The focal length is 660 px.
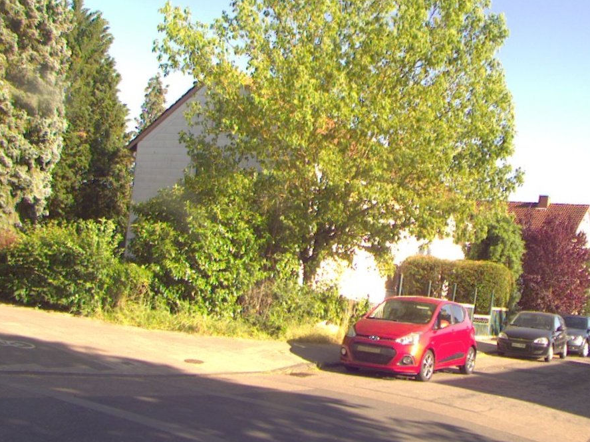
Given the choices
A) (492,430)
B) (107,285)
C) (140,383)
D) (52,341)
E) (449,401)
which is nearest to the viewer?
(492,430)

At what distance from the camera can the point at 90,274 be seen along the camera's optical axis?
45.4ft

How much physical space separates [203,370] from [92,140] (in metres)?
32.9

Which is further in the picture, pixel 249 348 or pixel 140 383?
pixel 249 348

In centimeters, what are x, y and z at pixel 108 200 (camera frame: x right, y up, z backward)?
(-1075, 108, -3900)

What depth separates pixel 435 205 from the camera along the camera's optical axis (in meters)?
14.8

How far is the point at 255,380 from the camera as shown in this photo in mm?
10000

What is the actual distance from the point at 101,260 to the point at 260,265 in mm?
3522

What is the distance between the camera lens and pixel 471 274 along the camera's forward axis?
85.2ft

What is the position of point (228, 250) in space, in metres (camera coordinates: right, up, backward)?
(-1.48, -0.65, -14.85)

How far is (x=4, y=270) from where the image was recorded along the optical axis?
15220 mm

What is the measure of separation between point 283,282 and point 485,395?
22.0 feet

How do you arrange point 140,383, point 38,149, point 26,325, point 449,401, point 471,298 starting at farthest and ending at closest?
point 38,149, point 471,298, point 26,325, point 449,401, point 140,383

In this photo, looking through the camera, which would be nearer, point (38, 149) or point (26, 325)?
point (26, 325)

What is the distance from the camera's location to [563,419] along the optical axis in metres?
9.57

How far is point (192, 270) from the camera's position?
14895 mm

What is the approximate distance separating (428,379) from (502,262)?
17526 mm

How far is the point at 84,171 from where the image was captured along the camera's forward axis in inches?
1557

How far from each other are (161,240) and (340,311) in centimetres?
485

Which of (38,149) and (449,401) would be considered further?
(38,149)

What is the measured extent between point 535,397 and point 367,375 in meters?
3.05

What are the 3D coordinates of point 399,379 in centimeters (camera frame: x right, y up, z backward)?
(194, -282, -1185)

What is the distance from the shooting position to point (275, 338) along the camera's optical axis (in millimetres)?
14475
